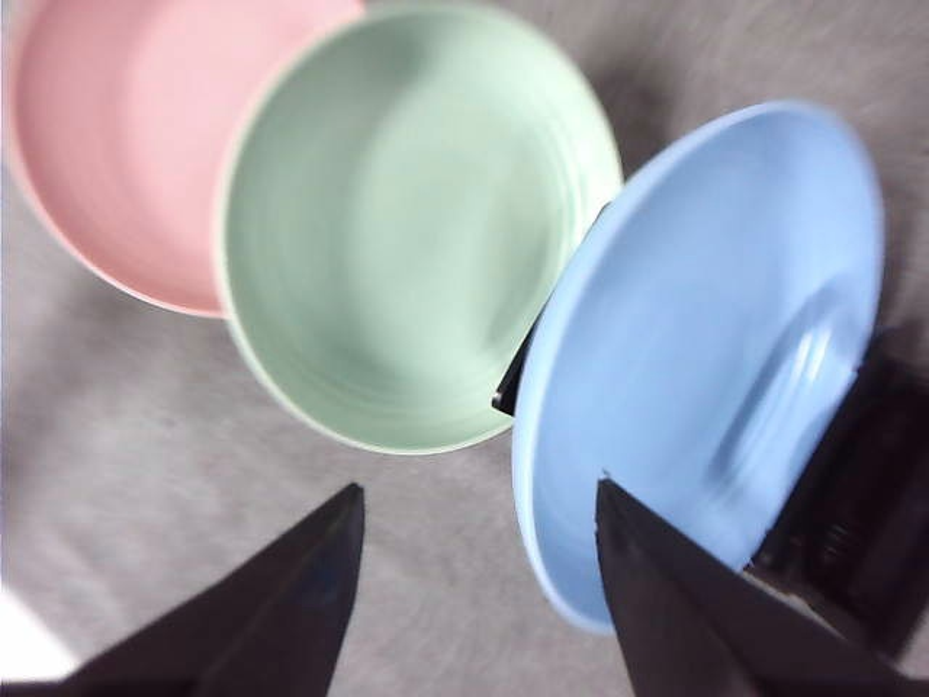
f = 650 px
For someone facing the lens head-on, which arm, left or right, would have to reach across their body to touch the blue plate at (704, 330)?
right

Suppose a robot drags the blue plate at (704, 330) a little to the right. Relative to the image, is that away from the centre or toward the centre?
away from the centre

